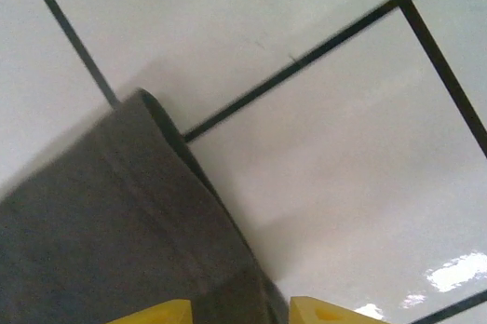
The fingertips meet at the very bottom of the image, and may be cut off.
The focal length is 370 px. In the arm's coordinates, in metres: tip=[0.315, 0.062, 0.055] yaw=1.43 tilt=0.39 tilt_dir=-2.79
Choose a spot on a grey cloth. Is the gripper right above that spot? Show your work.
Grey cloth: pixel (119, 229)
Going straight down, the gripper lands at: (261, 262)
Offset right in the picture ≈ -0.055 m
Offset up in the picture ≈ 0.011 m
Picture right, in the arm's axes = (cos(yaw), sin(yaw)) = (cos(1.43), sin(1.43)) = (0.140, 0.990)
Picture up, in the arm's axes = (-sin(yaw), cos(yaw)) = (-0.990, 0.140)
Move = offset right × picture right + offset up × picture up = -0.055 × (0.140, 0.990) + 0.011 × (-0.990, 0.140) = (-0.019, -0.053) m
Goal = tip + move = (0.315, 0.062) + (-0.019, -0.053) = (0.296, 0.009) m
Length of the move = √((-0.019)² + (-0.053)²) = 0.056 m
Lined up (within 0.02 m)? 0.056 ≥ 0.02, so no
